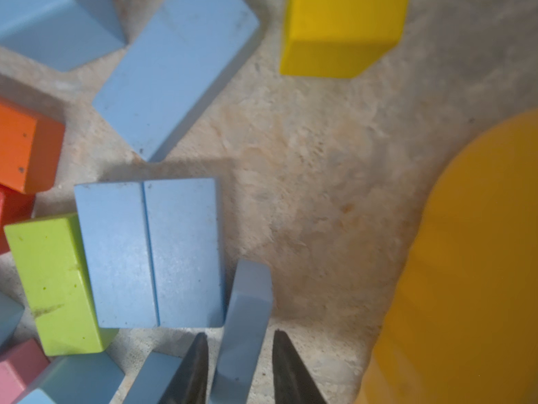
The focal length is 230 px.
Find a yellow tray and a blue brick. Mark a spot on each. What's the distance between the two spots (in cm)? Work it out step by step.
Yellow tray: at (490, 259), depth ≈ 5.8 cm
Blue brick: at (246, 306), depth ≈ 8.4 cm
Difference across the image ≈ 6.5 cm
Depth difference = 8.4 - 5.8 = 2.6 cm
Total distance = sqrt(difference across the image^2 + depth difference^2) = sqrt(6.5^2 + 2.6^2) = 7.0 cm
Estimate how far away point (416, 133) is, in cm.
9.4
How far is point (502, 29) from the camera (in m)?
0.085
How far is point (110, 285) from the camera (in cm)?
10.1
